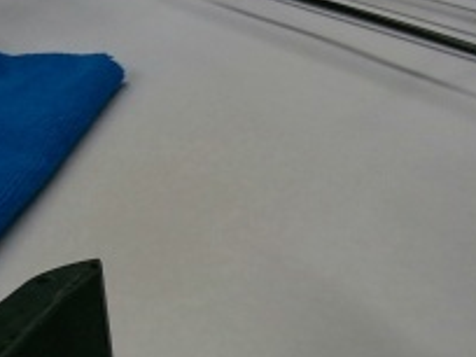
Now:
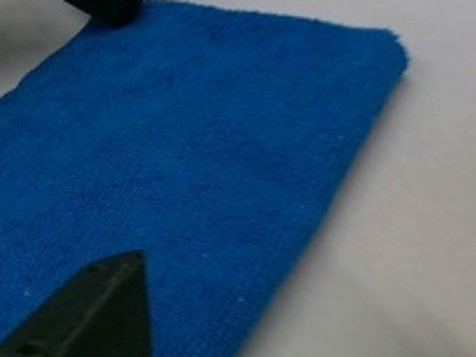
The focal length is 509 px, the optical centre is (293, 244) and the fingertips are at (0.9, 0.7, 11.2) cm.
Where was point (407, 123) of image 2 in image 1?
[122, 111]
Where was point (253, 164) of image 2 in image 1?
[9, 143]
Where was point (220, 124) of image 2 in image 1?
out of view
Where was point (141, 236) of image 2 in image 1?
out of view
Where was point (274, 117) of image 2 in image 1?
[22, 113]
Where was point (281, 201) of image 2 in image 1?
[23, 161]
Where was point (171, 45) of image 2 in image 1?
out of view
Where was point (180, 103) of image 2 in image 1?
out of view
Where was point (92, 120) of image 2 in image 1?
out of view
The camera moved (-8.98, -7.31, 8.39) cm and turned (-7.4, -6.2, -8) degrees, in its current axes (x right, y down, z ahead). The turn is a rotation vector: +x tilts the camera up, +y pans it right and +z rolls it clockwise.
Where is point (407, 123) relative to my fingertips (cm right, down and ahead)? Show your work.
Match in image 1: (122, 111)
Lens distortion: small
Corrected for the turn = (122, 111) rotated by (7.4, 6.2, 8) degrees = (200, 23)
Shift in x = 200 - 407 = -207 px
Pixels from centre = 200 - 293 = -93 px
Depth = (focal length * move right - pixels from centre * move ahead) / shift = (509 * (-8.98) - (-93) * 8.39) / (-207) = (-4570.82 - (-780.27)) / (-207) = -3790.55 / (-207) = 18.3 cm
Right of the camera = (x - centre x) * depth / focal length = (407 - 293) * 18.3 / 509 = 4.1 cm
Down from the camera = (y - centre y) * depth / focal length = (123 - 244) * 18.3 / 509 = -4.4 cm
Offset = (right, down, depth) - fingertips = (4.1, -4.4, 18.3) - (0.9, 0.7, 11.2) = (3.2, -5.1, 7.1) cm
If I closed now, would that point be between the fingertips? no
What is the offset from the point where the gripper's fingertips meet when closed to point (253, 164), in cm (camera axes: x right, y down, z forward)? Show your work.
Match in image 1: (9, 143)
Lens distortion: small
Corrected for the turn = (9, 143) rotated by (7.4, 6.2, 8) degrees = (89, 45)
Shift in x = 89 - 253 = -164 px
Pixels from centre = 89 - 293 = -204 px
Depth = (focal length * move right - pixels from centre * move ahead) / shift = (509 * (-8.98) - (-204) * 8.39) / (-164) = (-4570.82 - (-1711.56)) / (-164) = -2859.26 / (-164) = 17.4 cm
Right of the camera = (x - centre x) * depth / focal length = (253 - 293) * 17.4 / 509 = -1.4 cm
Down from the camera = (y - centre y) * depth / focal length = (164 - 244) * 17.4 / 509 = -2.7 cm
Offset = (right, down, depth) - fingertips = (-1.4, -2.7, 17.4) - (0.9, 0.7, 11.2) = (-2.3, -3.4, 6.2) cm
If I closed now, would that point be between the fingertips? no
